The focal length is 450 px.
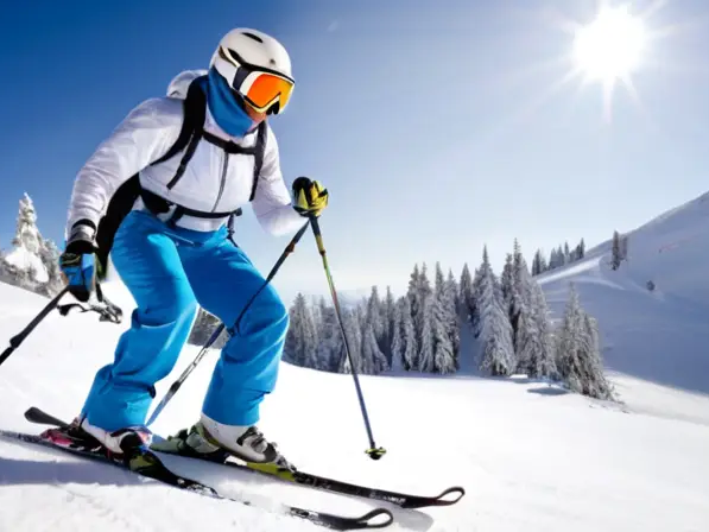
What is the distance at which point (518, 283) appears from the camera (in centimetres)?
5194

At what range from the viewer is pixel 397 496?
2.35m

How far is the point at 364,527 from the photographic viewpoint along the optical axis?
203 centimetres

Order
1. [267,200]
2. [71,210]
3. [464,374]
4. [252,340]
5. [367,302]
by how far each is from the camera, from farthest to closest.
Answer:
[367,302] > [464,374] > [267,200] > [252,340] > [71,210]

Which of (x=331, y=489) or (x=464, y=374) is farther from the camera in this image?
(x=464, y=374)

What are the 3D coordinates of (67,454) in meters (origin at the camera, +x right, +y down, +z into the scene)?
(-1.56, 1.02, 2.34)

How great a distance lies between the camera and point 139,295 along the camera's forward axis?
106 inches

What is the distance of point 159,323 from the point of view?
2628 mm

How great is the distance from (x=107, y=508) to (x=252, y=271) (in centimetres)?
173

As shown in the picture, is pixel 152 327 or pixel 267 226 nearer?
pixel 152 327

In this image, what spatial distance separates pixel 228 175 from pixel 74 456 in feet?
6.32

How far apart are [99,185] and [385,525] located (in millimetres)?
2346

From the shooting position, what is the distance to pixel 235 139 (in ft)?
9.96

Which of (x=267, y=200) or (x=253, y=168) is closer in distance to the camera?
(x=253, y=168)

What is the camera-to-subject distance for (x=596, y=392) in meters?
41.1

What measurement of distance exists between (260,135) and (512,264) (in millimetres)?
54492

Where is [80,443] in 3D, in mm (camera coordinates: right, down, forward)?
(-1614, 1044, 2534)

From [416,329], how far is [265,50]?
2225 inches

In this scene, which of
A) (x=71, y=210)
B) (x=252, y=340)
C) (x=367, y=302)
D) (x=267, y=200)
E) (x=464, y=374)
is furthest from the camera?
(x=367, y=302)

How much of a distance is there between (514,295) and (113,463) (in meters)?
53.8

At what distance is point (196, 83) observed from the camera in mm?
2932

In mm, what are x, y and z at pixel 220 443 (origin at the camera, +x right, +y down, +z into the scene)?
(-854, 1126, 2798)

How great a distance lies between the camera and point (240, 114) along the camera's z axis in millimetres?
2935
